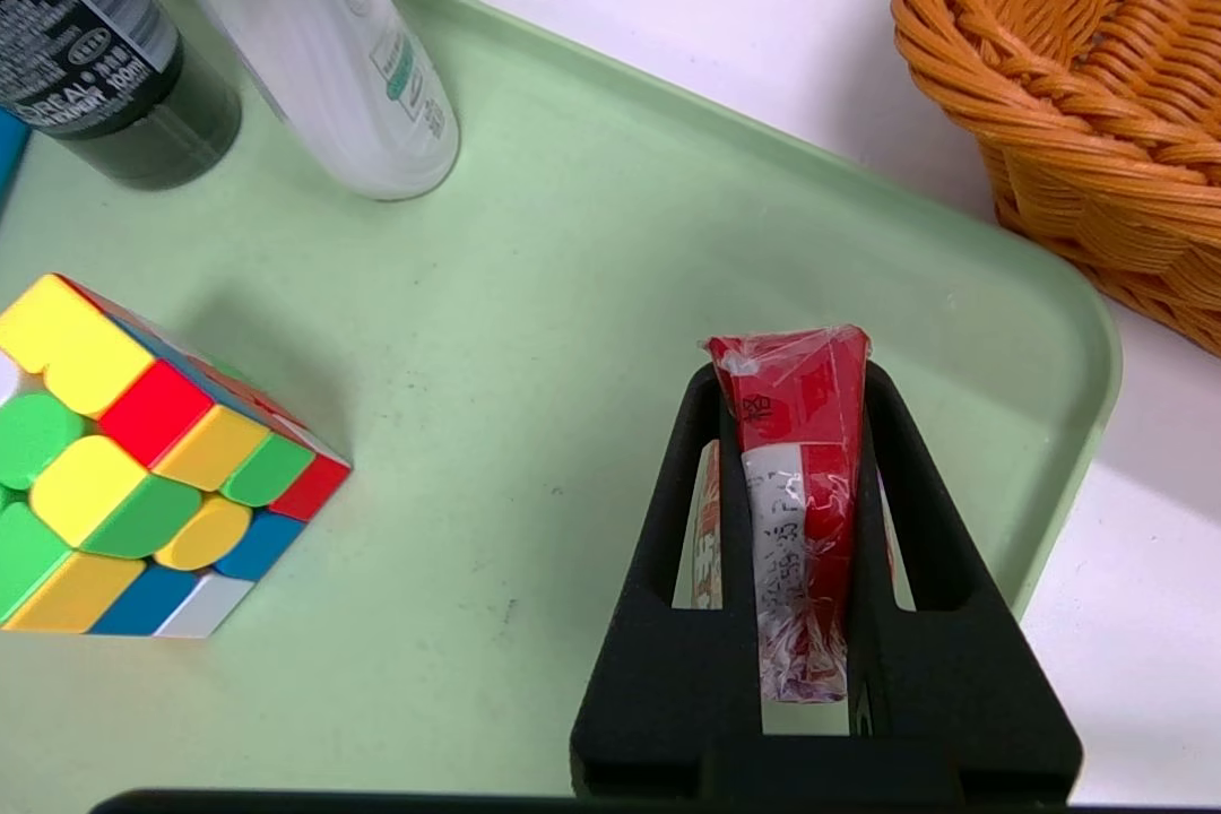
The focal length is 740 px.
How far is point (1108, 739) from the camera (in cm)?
17.9
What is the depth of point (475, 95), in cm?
25.0
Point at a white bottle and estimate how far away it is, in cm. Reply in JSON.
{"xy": [332, 54], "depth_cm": 17.6}
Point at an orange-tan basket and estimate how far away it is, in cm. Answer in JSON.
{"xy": [1196, 94], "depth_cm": 21.5}
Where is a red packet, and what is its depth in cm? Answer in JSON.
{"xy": [789, 374], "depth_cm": 11.5}
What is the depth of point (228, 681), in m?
0.187
